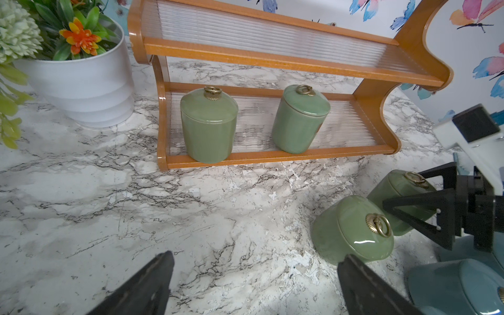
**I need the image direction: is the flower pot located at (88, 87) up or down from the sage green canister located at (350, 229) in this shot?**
Up

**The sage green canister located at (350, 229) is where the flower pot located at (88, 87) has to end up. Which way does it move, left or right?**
Right

